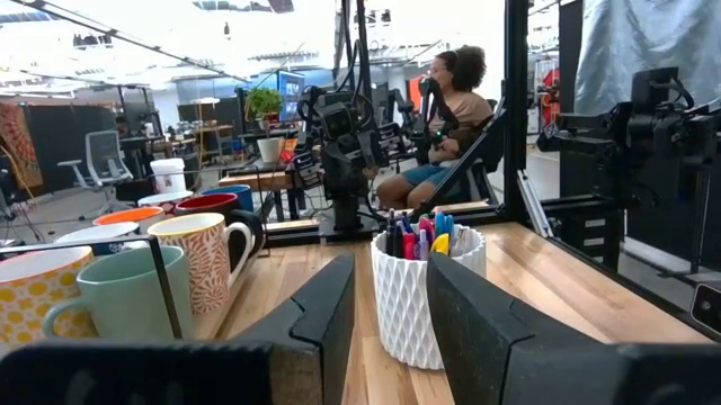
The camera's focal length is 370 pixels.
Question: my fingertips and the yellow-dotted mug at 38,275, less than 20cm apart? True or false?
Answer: false

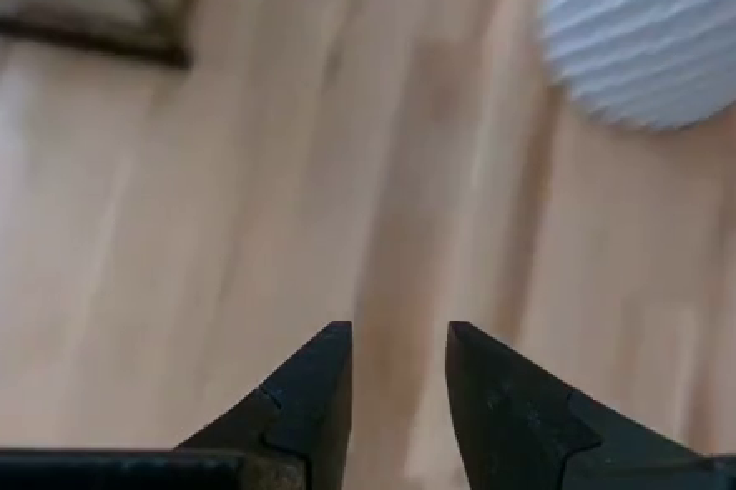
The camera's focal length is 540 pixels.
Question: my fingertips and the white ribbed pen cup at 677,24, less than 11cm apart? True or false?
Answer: false

